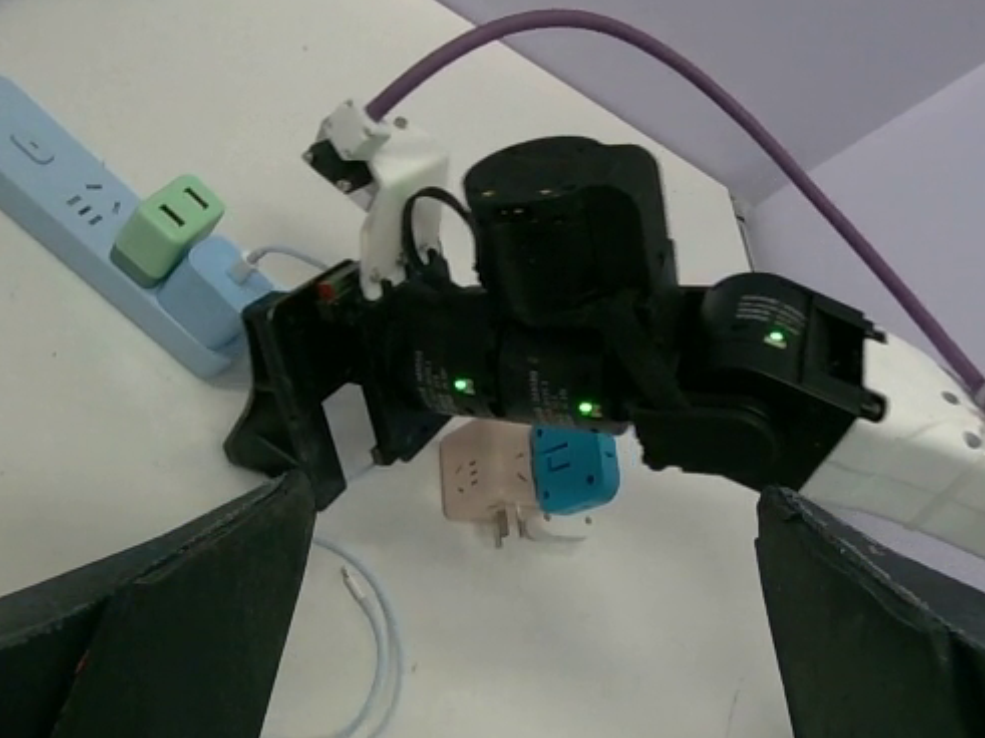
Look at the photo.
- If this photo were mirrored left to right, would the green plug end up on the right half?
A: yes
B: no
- A
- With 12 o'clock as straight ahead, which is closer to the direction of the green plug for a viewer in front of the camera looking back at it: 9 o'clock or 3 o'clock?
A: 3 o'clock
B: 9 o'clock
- A
